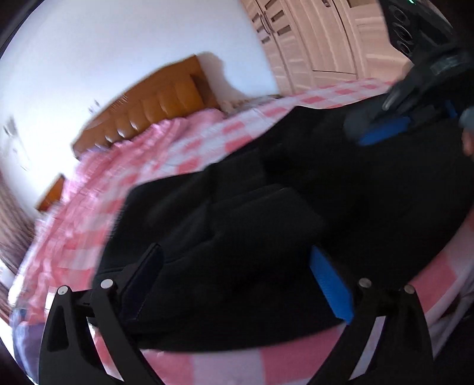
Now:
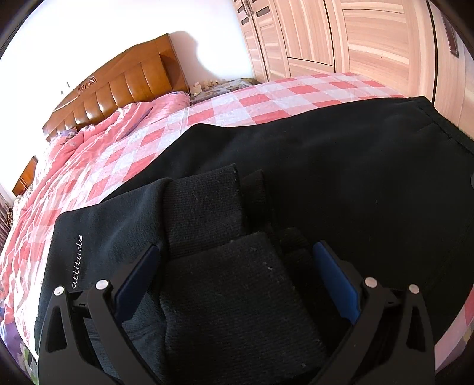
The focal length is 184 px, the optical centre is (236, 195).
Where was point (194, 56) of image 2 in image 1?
[222, 75]
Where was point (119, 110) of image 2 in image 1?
[154, 125]
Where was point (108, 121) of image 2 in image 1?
[146, 136]
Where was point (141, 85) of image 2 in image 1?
[174, 103]
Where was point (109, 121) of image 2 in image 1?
[146, 135]
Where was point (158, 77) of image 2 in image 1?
[191, 96]
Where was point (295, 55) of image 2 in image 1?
[319, 68]
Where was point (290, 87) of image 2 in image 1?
[334, 91]
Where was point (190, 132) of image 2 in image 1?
[293, 111]
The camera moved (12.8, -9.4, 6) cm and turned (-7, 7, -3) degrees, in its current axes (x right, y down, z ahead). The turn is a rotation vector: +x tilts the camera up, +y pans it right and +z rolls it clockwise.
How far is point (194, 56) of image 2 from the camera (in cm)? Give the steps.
Same point in image 1: (222, 75)
Lens distortion: too large to triangulate
Depth by eye ≈ 122.3 cm
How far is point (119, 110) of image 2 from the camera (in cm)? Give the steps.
Same point in image 1: (154, 125)
Lens distortion: too large to triangulate
Depth by eye ≈ 107.1 cm
